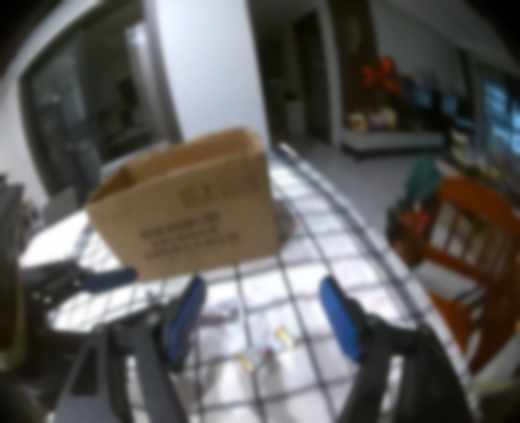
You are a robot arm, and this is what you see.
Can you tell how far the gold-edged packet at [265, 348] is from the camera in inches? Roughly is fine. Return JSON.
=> {"answer_in": 7}
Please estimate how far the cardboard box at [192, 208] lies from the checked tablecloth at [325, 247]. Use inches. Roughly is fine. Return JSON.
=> {"answer_in": 7}
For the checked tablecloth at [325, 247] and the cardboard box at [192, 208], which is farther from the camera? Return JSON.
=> {"answer": "checked tablecloth"}
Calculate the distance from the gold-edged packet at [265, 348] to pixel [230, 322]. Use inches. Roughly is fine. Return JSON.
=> {"answer_in": 2}
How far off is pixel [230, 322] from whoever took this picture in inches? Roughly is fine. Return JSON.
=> {"answer_in": 8}
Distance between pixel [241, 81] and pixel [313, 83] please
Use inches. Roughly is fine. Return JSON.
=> {"answer_in": 78}
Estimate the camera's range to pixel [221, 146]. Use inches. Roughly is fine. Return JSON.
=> {"answer_in": 12}
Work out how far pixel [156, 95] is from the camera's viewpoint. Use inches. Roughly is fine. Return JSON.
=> {"answer_in": 42}
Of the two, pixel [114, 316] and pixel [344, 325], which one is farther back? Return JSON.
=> {"answer": "pixel [114, 316]"}
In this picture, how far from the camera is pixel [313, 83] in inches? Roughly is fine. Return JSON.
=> {"answer_in": 95}
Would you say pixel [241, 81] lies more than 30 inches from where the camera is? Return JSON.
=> {"answer": true}
